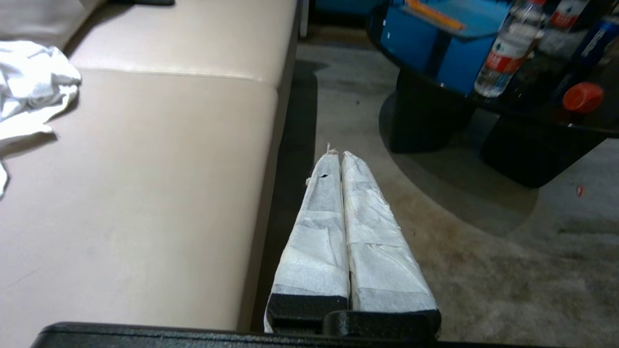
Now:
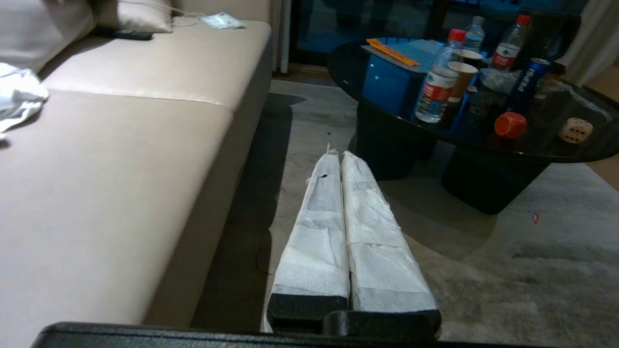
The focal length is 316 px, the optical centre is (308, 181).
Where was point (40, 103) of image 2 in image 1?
[76, 86]
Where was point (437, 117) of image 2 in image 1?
[499, 90]
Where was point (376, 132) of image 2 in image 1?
[417, 103]
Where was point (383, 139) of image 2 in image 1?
[423, 111]
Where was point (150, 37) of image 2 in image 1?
[172, 2]
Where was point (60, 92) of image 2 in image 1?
[90, 70]
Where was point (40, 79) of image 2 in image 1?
[68, 57]
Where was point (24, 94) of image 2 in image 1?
[60, 77]
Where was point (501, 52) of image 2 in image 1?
[563, 10]
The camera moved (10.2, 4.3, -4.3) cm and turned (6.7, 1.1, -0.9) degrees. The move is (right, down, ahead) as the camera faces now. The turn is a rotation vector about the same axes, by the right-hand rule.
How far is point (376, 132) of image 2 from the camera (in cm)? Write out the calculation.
Match in image 1: (417, 103)
Lens distortion: small
Without the rotation = (417, 103) rotated by (-6.7, -1.1, 0.9) degrees = (409, 143)
Disparity in x = 409 - 376 = 33 px
Pixels from centre = 409 - 308 = 101 px
Depth = (focal length · move right - pixels from centre · move ahead) / disparity = (316 · 10.2 - 101 · (-4.3)) / 33 = (3223.2 - (-434.3)) / 33 = 3657.5 / 33 = 110.8 cm
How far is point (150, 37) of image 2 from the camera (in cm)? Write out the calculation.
Match in image 1: (172, 2)
Lens distortion: small
Without the rotation = (172, 2) rotated by (-6.7, -1.1, 0.9) degrees = (175, 45)
Disparity in x = 175 - 150 = 25 px
Pixels from centre = 175 - 308 = -133 px
Depth = (focal length · move right - pixels from centre · move ahead) / disparity = (316 · 10.2 - (-133) · (-4.3)) / 25 = (3223.2 - 571.9) / 25 = 2651.3 / 25 = 106.1 cm
